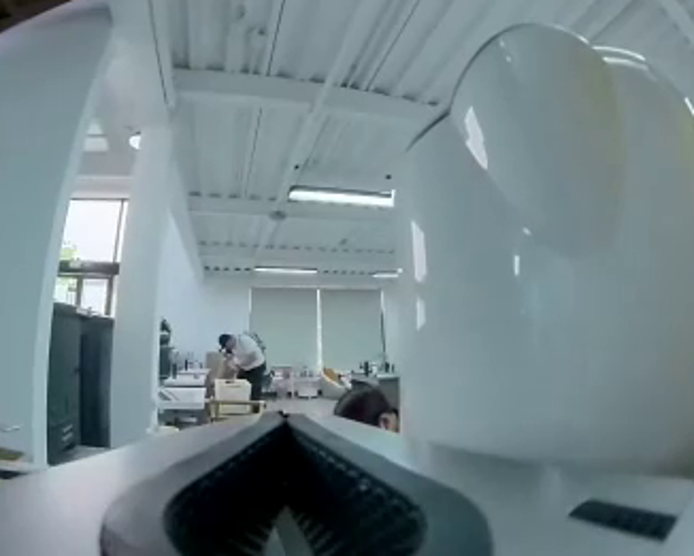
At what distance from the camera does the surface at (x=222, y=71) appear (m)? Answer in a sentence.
The estimated depth of the surface at (x=222, y=71) from the camera is 1.84 m.
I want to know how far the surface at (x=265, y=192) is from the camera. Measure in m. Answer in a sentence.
In this image, the depth of the surface at (x=265, y=192) is roughly 3.66 m.
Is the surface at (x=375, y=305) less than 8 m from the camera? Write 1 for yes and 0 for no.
1
